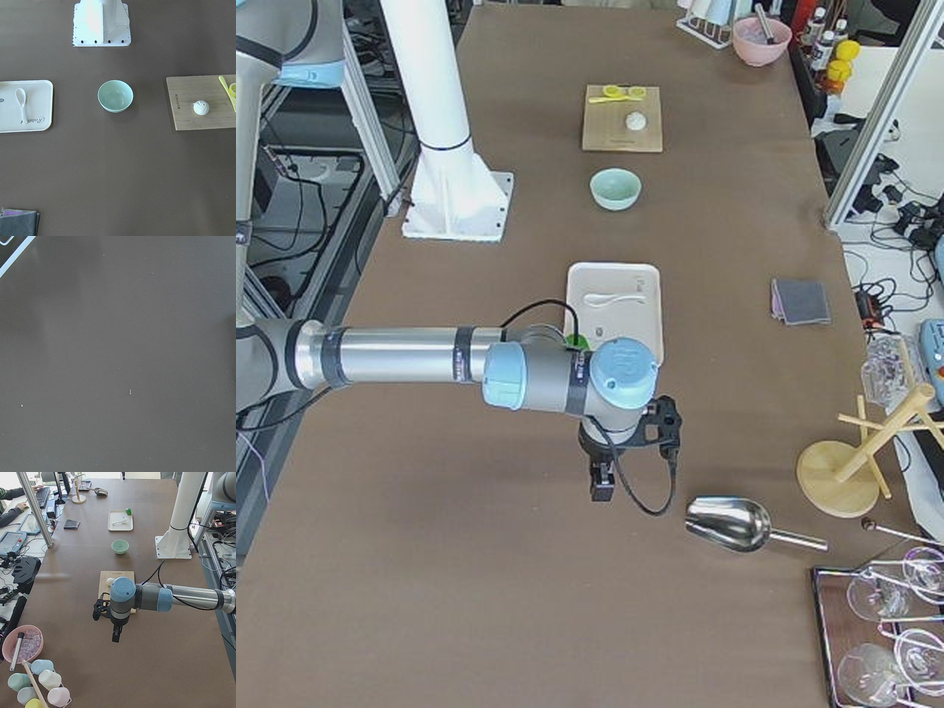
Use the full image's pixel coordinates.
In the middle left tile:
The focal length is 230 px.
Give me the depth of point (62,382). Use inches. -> roughly 15.6 inches
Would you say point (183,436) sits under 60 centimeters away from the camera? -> yes
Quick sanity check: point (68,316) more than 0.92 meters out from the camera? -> no
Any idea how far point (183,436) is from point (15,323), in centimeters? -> roughly 34.7 centimeters
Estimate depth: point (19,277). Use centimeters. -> roughly 40.8 centimeters
